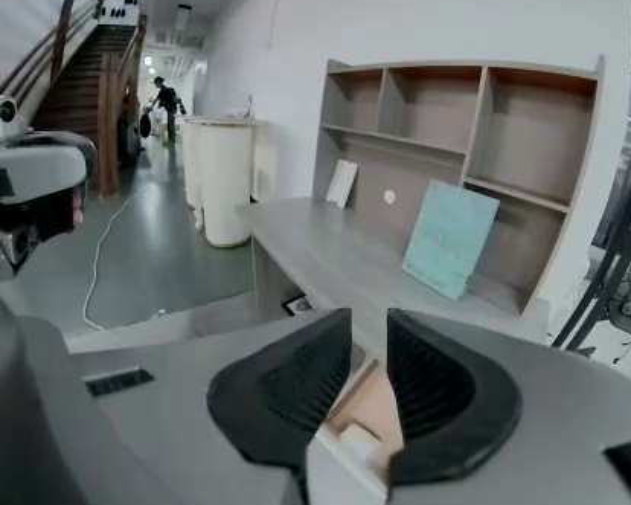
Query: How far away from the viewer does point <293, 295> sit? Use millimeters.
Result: It's roughly 1189 millimeters from the lens.
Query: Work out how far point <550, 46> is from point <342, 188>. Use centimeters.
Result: roughly 88.4 centimeters
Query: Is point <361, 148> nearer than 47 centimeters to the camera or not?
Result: no
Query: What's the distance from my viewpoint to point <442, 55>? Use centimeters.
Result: That's 45.5 centimeters.
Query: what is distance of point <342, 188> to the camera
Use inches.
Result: Somewhere near 37.7 inches.
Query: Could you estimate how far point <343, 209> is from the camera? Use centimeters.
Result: I'd say 96.2 centimeters.
